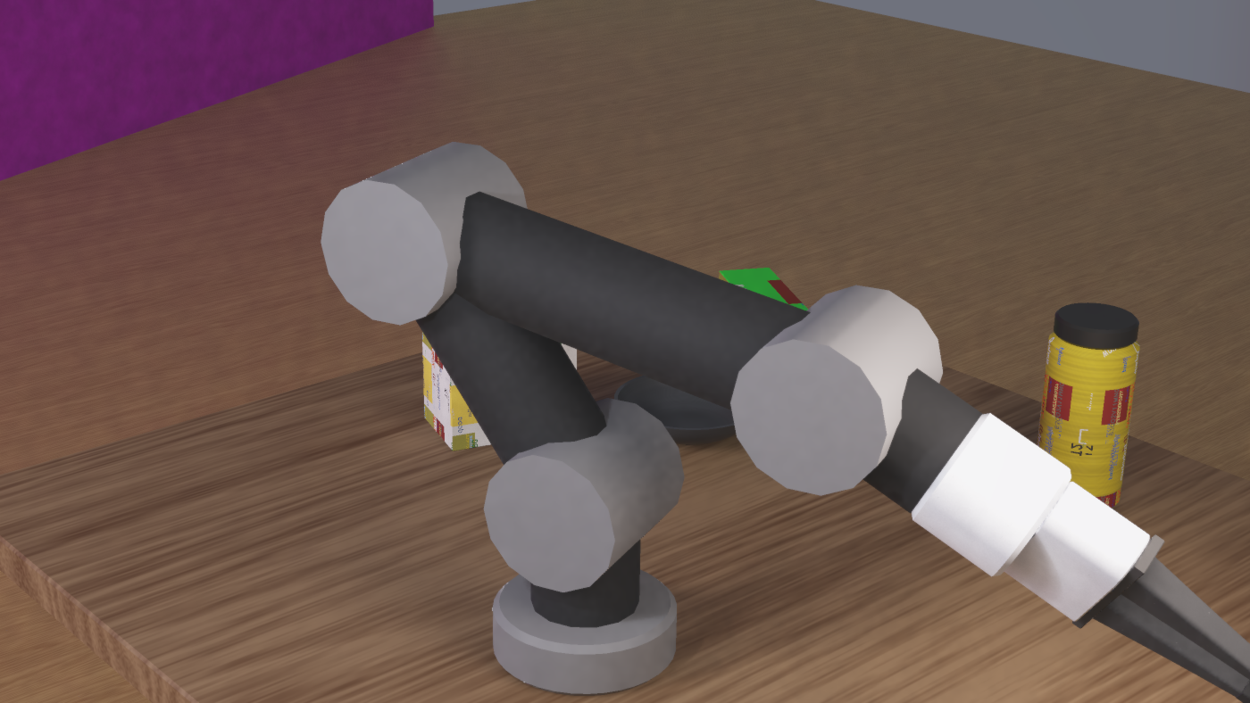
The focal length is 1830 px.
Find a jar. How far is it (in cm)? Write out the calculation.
Pixel: (1090, 394)
Opposite edges: (1042, 397), (1131, 408)
Span in pixels = √((1131 - 1042)² + (408 - 397)²) = 90 px
True span ≈ 6.2 cm
Distance from the camera = focal length × true span / span in pixels = 1830 × 6.2 / 90 = 126.1 cm
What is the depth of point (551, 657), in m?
1.08
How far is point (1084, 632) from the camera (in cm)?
116.5
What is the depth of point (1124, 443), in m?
1.30
